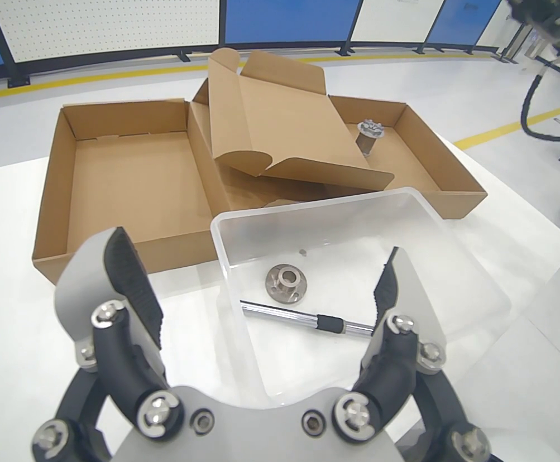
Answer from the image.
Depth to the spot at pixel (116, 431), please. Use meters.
0.236m

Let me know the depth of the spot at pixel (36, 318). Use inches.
10.8in

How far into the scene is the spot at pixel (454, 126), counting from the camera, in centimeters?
223.8cm

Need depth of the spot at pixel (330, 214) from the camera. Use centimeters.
37.1cm

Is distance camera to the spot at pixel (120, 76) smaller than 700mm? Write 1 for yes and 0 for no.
0

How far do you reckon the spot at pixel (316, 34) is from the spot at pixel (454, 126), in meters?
1.383m

